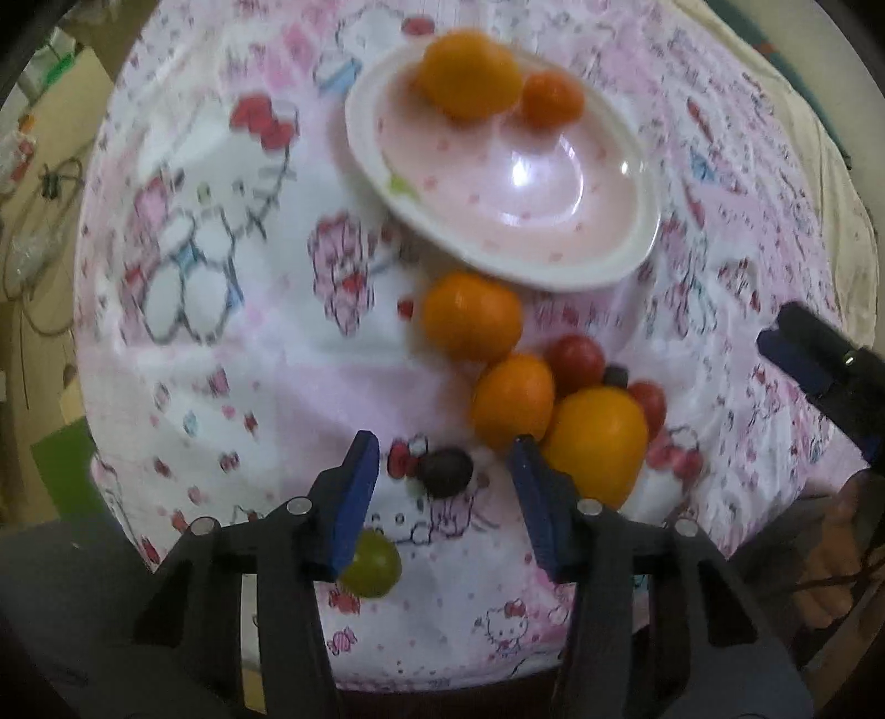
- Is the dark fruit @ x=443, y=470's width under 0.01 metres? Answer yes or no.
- No.
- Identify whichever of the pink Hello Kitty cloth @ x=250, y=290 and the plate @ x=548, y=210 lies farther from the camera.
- The farther one is the plate.
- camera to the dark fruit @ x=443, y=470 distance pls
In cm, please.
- That's 14.0 centimetres.
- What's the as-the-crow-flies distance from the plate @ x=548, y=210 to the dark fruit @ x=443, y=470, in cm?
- My estimate is 15.5 centimetres.
